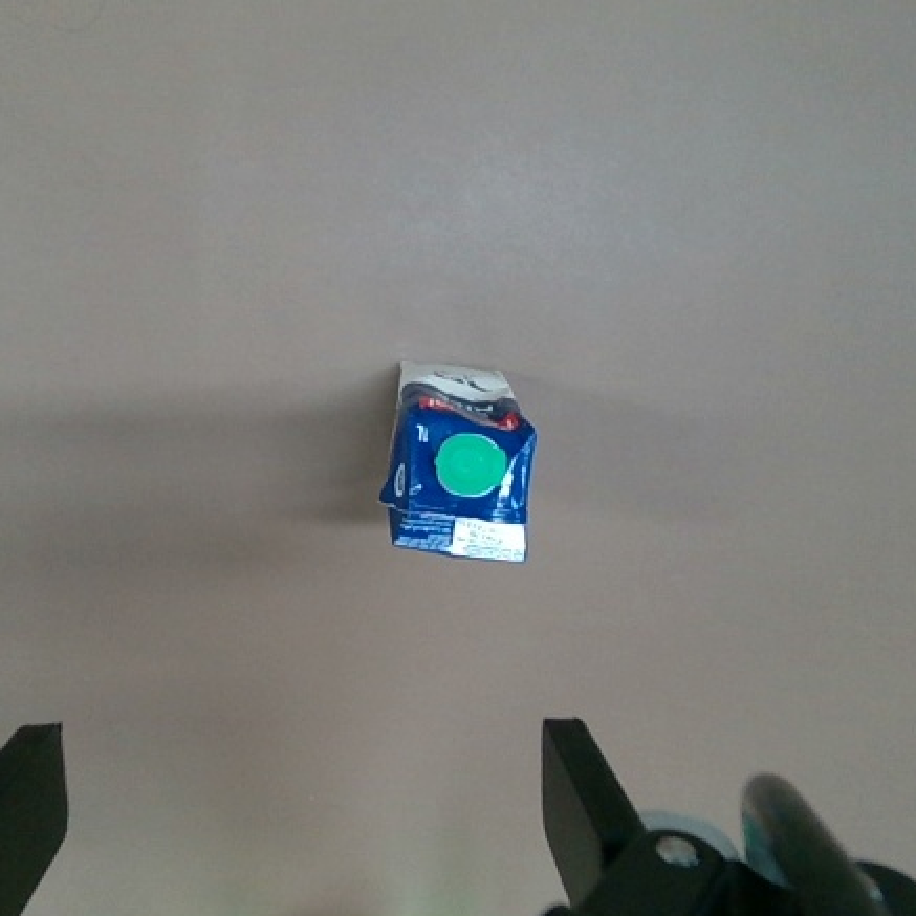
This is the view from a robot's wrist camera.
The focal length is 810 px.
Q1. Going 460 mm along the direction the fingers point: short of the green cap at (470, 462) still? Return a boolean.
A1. false

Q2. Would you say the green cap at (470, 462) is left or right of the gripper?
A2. right

